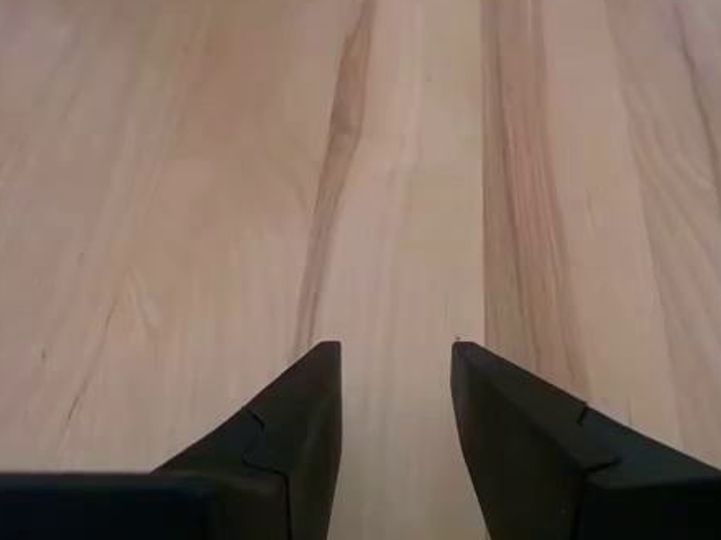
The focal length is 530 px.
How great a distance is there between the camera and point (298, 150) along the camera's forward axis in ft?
0.531

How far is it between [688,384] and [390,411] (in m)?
0.075

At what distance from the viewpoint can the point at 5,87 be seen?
16.8 centimetres

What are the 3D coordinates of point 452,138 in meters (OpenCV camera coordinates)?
(0.029, -0.041, 0.167)

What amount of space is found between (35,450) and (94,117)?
0.330 ft

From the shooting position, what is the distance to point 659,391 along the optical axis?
13.0 centimetres

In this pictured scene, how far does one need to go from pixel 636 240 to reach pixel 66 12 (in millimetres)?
204

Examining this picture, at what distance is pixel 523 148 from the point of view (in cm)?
16.6

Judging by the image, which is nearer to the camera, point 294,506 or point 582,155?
point 294,506

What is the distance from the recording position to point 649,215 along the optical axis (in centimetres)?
15.6

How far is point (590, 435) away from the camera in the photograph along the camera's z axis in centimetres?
6.6

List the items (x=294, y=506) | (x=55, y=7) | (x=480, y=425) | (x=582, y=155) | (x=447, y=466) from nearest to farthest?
(x=294, y=506) < (x=480, y=425) < (x=447, y=466) < (x=582, y=155) < (x=55, y=7)

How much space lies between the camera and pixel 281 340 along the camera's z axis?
132mm

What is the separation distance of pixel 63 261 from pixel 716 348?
0.564ft

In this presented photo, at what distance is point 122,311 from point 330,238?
0.188 ft

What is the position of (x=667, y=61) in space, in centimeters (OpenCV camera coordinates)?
(10.8, -7.3, 18.9)

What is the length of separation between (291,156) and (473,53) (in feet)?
0.255

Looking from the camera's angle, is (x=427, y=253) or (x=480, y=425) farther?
(x=427, y=253)

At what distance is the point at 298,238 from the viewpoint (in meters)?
0.146

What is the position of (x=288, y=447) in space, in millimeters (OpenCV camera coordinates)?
(-9, 22, 64)

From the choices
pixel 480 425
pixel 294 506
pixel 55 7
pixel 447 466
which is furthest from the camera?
pixel 55 7

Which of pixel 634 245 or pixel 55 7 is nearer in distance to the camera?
pixel 634 245

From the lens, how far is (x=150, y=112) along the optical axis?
6.54 inches
